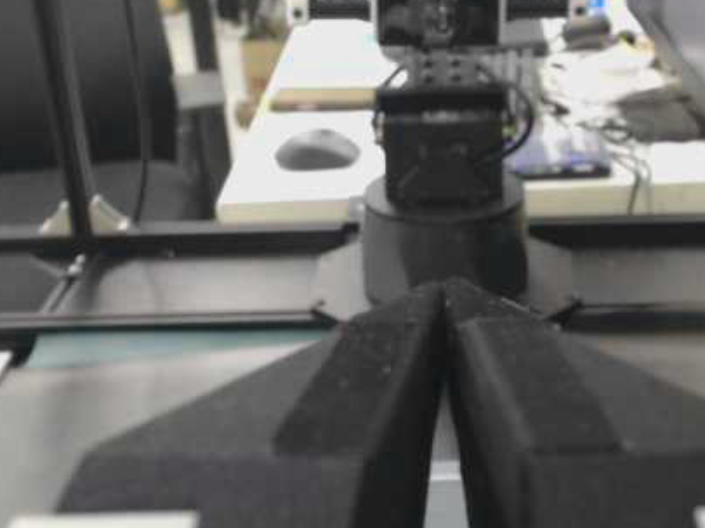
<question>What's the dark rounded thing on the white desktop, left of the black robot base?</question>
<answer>It looks like a computer mouse.</answer>
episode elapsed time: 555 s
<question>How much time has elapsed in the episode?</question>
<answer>The episode has been running for 555 s.</answer>
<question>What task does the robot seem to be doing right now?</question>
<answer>No clear task is visible; the gripper looks closed and empty over a bare work surface.</answer>
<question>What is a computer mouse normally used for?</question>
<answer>Moving a cursor and clicking</answer>
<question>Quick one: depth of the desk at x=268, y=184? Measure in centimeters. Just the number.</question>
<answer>112.1</answer>
